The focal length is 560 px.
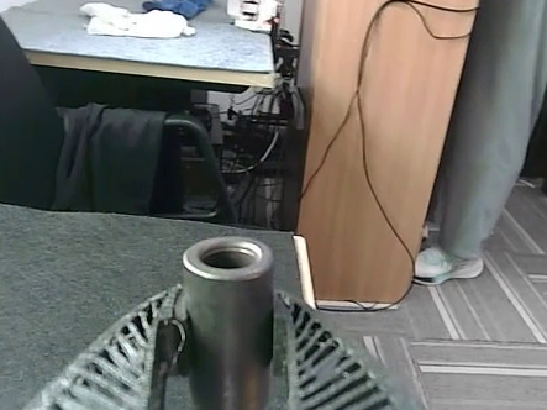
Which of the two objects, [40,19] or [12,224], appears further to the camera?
[40,19]

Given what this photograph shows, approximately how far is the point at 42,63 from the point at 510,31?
838 millimetres

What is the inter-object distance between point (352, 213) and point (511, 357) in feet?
1.469

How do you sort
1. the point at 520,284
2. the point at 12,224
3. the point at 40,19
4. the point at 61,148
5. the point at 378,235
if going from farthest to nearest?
the point at 520,284 → the point at 378,235 → the point at 40,19 → the point at 61,148 → the point at 12,224

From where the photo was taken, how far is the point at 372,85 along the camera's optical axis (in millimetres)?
1031

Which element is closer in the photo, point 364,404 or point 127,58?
point 364,404

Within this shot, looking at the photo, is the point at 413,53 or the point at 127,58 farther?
the point at 413,53

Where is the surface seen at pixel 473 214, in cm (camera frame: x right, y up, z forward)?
(45.4, -2.1, 129.4)

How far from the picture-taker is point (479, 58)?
45.18 inches

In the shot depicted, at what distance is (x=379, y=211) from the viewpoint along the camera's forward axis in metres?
1.168

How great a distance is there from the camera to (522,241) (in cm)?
160.5

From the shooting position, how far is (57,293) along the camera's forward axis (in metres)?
0.345

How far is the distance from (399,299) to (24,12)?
953mm

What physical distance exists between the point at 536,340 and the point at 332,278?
459 mm

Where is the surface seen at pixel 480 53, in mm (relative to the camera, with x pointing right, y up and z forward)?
(418, 305, 1141)

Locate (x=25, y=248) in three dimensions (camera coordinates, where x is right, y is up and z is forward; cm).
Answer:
(-16.9, -3.0, 37.8)

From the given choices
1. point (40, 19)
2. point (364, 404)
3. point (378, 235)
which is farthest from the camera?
point (378, 235)

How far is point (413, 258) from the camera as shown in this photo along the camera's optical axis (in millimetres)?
1233

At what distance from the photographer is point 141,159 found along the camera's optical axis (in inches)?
27.84

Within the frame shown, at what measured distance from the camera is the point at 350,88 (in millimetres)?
1034

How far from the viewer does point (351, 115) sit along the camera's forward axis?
1.056 m

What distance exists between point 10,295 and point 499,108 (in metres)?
1.054

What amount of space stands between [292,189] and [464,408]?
0.536m
